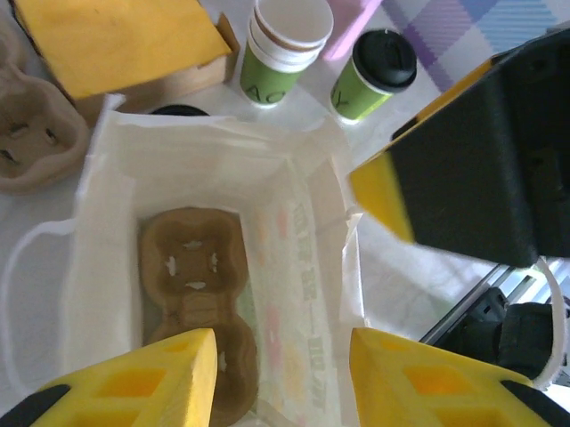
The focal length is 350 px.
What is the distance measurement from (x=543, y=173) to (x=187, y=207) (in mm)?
327

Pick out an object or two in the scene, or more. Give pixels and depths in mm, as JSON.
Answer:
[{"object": "paper bag", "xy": [223, 169], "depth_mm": 280}, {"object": "pink cup", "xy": [353, 13], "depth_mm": 468}, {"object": "brown cup carrier", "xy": [197, 284], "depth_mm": 395}, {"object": "takeout coffee", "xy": [378, 76], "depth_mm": 421}]

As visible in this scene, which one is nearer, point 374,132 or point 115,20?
point 115,20

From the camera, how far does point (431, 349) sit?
0.076m

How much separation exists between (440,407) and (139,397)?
0.051 metres

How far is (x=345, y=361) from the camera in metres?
0.196

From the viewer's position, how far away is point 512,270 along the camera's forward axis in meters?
0.555

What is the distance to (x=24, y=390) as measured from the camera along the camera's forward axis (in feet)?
1.051

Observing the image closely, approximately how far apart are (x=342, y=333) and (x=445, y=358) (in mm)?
130

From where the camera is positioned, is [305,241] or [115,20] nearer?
[305,241]

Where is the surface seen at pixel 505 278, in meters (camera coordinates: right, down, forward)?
(0.355, 0.101, 0.546)

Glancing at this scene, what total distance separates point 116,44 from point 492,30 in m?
0.572

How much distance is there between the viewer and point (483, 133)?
0.313 ft

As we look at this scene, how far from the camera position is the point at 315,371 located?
0.743ft

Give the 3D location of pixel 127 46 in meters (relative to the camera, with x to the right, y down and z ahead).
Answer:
(-0.181, -0.200, 0.412)

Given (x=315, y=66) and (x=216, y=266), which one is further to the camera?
(x=315, y=66)

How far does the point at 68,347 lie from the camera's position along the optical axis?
0.461ft

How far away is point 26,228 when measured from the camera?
14.12 inches
